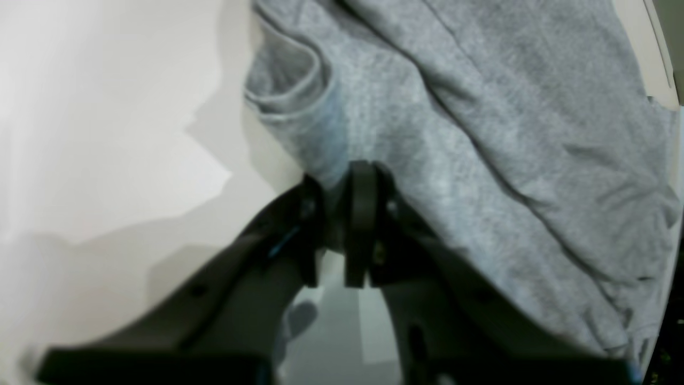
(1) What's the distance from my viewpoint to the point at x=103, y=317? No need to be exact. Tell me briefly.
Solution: 10 cm, roughly.
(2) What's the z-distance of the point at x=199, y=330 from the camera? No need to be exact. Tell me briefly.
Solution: The camera is 5 cm from the point at x=199, y=330.
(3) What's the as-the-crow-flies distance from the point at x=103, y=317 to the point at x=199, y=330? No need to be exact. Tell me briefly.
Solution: ~7 cm
